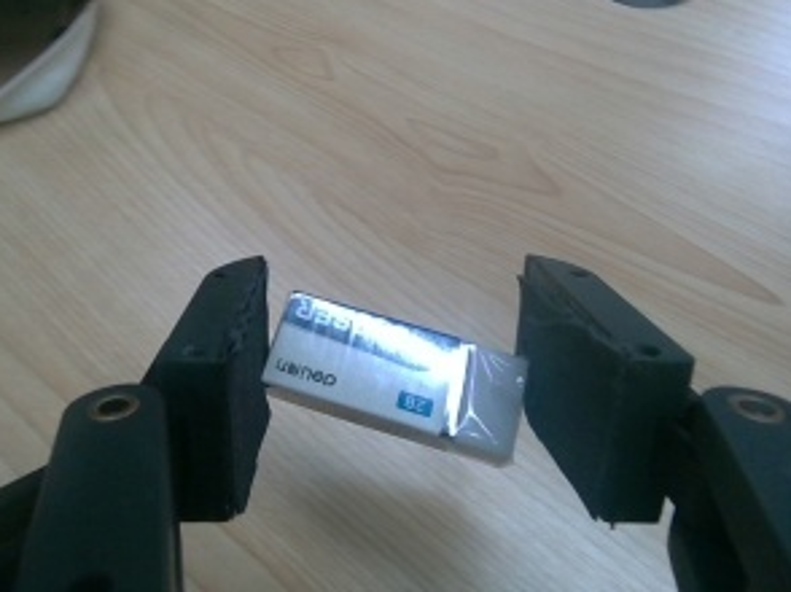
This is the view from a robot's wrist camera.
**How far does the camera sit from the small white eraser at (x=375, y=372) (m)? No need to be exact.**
About 0.08 metres.

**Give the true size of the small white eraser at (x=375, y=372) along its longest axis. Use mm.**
It's 36 millimetres long.

